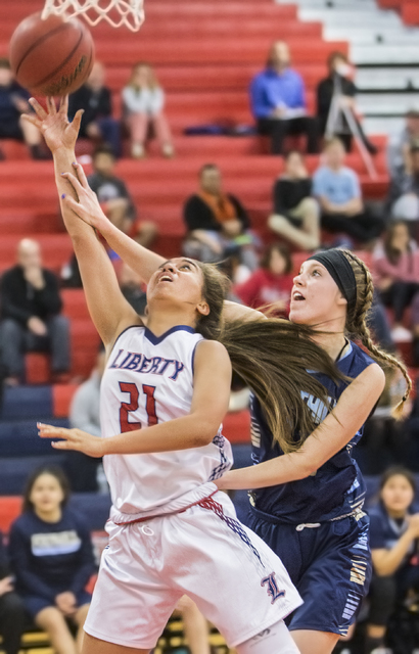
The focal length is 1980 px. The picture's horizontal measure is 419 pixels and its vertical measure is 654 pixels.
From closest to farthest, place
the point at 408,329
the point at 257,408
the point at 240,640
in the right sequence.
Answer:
the point at 240,640
the point at 257,408
the point at 408,329

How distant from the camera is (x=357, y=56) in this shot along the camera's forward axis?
74.5 ft

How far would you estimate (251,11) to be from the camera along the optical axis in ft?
74.3

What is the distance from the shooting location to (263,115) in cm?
1948

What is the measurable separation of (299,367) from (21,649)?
442 centimetres

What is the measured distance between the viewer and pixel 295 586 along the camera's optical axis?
652 centimetres

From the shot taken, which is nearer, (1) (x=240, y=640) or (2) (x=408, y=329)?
(1) (x=240, y=640)

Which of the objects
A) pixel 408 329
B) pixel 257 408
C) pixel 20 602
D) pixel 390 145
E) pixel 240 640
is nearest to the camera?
pixel 240 640

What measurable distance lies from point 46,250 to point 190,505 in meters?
10.8

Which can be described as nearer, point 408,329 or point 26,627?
point 26,627

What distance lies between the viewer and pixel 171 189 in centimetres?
1815

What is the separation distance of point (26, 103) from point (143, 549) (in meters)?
12.3

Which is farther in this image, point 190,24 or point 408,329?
point 190,24

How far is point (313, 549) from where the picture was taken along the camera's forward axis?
6517mm

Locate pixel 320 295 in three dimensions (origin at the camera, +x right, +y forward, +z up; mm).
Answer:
(372, 6665, 105)

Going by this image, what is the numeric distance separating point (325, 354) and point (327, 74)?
1506 centimetres

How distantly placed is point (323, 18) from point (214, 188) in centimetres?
724

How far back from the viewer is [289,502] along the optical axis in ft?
21.5

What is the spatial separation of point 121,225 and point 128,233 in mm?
626

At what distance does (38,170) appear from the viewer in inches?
705

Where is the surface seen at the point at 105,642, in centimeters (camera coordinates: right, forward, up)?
(-30, 583, -93)

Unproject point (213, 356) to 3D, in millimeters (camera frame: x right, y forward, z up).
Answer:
(11, 5924, -87)

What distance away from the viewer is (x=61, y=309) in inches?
576
